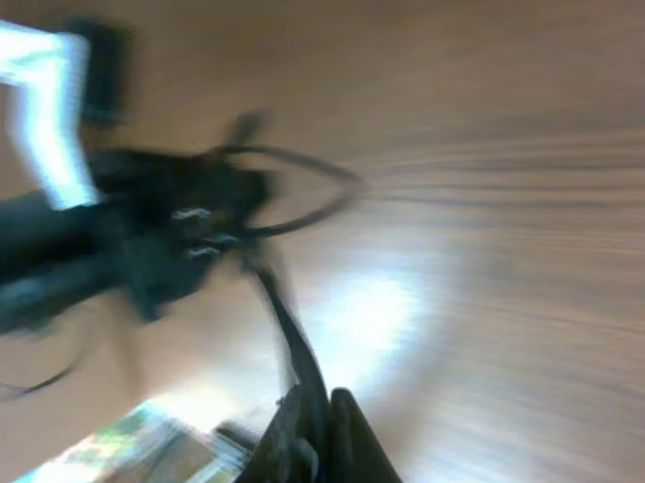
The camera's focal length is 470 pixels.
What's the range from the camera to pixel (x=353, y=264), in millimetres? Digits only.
376
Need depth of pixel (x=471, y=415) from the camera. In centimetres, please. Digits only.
34.5
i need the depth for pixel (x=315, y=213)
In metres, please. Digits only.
0.386
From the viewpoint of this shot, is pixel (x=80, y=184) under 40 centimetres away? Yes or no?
yes
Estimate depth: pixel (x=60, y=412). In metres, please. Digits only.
0.874
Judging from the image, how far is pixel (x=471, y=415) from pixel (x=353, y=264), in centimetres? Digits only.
14.2
